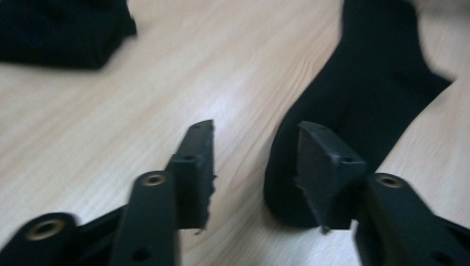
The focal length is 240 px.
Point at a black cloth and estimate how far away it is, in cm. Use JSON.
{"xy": [376, 85], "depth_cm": 18.7}
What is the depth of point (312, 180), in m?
0.088
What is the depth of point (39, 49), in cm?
16.2
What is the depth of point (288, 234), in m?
0.128
